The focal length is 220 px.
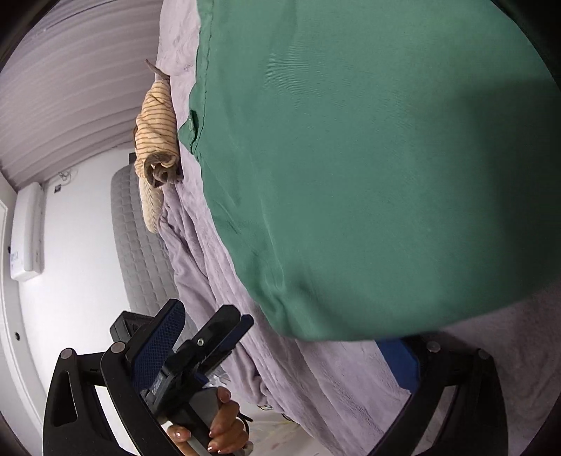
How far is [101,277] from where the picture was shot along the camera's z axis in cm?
113.5

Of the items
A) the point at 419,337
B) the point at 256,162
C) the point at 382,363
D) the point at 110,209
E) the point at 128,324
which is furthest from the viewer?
the point at 110,209

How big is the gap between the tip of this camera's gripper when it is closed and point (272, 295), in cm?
6.3

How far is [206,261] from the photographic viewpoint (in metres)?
0.632

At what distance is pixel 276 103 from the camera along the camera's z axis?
97 mm

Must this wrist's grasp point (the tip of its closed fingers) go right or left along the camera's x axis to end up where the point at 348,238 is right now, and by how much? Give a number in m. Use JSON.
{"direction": "right", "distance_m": 0.032}

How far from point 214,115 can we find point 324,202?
0.473 ft

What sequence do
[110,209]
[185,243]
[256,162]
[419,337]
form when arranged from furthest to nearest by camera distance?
[110,209] > [185,243] > [256,162] > [419,337]

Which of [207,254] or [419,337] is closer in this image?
[419,337]

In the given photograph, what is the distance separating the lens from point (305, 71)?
0.234 feet

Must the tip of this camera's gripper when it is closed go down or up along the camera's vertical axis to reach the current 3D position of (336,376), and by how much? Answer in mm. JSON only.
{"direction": "down", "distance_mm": 79}

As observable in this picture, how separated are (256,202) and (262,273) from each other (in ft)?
0.222

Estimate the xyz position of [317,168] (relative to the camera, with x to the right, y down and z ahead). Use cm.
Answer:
(2.0, -3.3, 9.5)

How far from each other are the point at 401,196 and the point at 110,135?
2254 mm

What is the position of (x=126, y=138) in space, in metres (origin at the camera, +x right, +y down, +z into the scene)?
(-1.429, -0.974, 1.555)

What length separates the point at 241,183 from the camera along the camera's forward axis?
17.2 cm

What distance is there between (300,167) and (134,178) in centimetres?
167.1

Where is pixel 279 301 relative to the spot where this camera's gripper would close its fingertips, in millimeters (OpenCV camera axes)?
(3, 18, 56)

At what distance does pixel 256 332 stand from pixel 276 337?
0.261 feet

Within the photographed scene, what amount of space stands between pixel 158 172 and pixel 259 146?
2.172 ft

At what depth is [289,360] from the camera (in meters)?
0.246

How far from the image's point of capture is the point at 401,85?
1.90 inches

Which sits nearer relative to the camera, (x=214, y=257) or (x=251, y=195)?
(x=251, y=195)

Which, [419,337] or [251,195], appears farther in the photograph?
[251,195]

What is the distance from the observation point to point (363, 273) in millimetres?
92

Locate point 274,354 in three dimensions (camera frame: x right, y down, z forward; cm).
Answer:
(-0.2, 16.7, 28.5)

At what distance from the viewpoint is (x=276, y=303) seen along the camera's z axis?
7.52 inches
